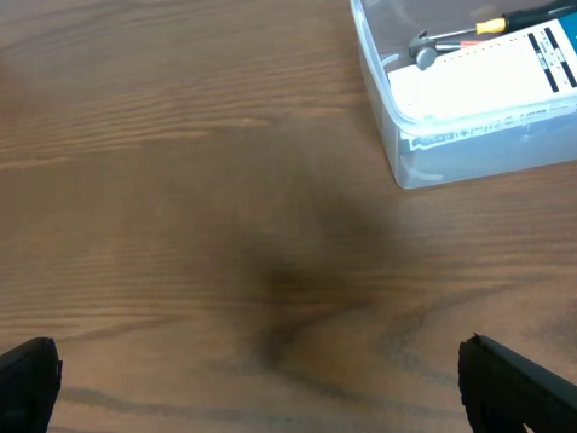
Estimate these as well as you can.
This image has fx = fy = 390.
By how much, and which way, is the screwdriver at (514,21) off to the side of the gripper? Right 22.8cm.
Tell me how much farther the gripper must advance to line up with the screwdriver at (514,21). 33.4cm.
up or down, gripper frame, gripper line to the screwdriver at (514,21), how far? Up 7.5cm.
